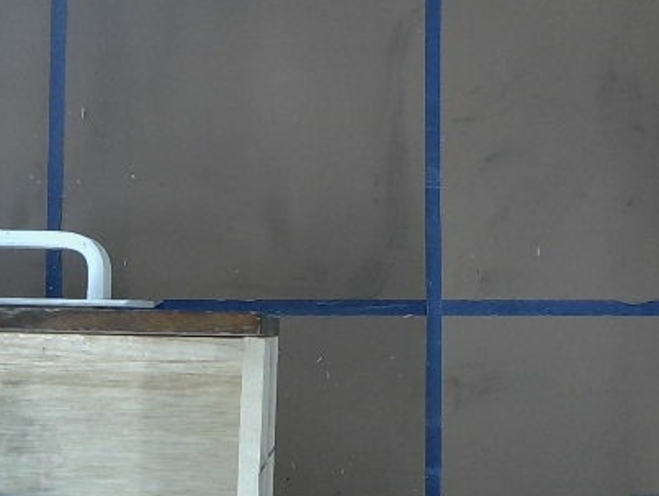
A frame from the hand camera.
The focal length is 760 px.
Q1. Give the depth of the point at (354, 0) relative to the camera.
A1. 48.6 centimetres

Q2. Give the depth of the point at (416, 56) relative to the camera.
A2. 48.5 centimetres

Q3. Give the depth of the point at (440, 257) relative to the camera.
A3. 48.2 centimetres

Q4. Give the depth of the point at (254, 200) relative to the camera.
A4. 48.5 centimetres

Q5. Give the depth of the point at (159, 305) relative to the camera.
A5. 48.2 centimetres

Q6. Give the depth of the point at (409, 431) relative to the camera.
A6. 48.1 centimetres

